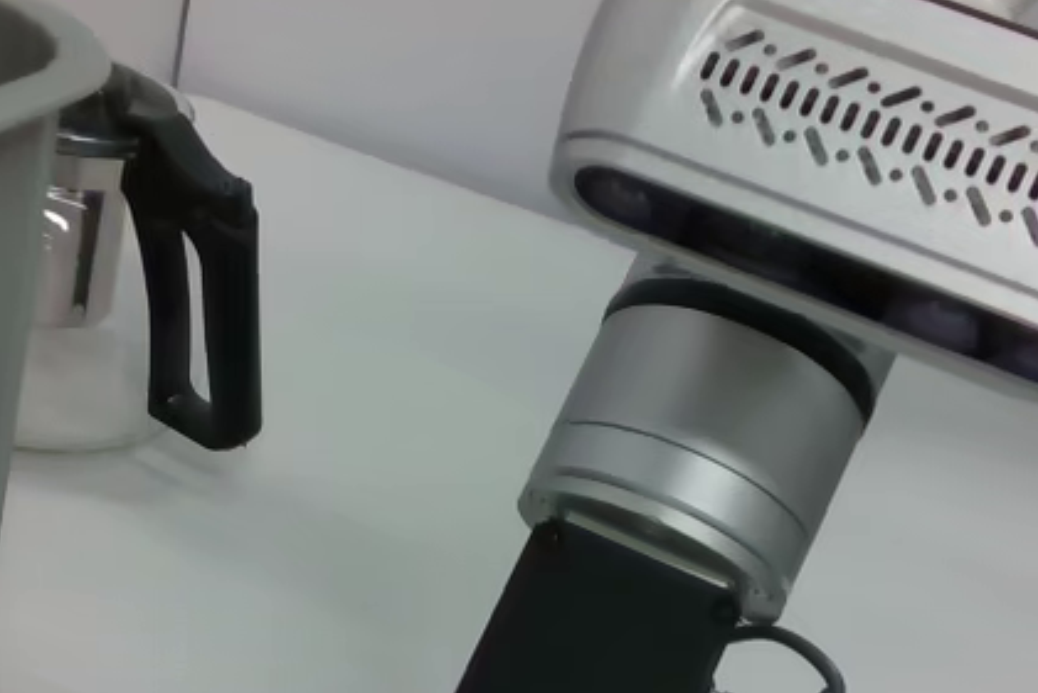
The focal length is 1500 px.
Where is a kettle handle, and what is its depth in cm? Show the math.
Position in the image: (178, 191)
Opposite edges: (174, 99), (221, 449)
Size in pixels = √((221 - 174)² + (449 - 99)²) = 353 px
Physical size ≈ 11.5 cm
Distance from the camera = focal length · physical size / size in pixels = 1500 · 11.5 / 353 = 48.9 cm
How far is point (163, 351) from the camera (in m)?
0.512
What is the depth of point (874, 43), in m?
0.206
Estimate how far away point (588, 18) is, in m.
0.825
